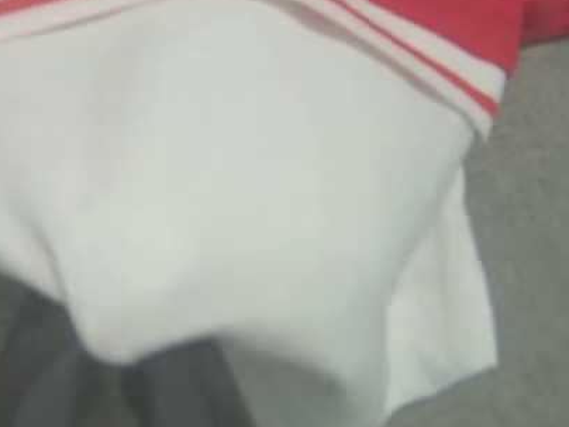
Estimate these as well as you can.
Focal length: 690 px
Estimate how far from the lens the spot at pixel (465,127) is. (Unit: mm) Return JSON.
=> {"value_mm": 147}
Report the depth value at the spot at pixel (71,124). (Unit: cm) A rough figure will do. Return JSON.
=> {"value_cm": 10}
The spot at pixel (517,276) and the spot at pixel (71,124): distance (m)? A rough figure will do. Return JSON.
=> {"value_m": 0.10}
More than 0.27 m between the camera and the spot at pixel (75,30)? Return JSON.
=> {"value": false}
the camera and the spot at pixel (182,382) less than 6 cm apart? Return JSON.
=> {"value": false}
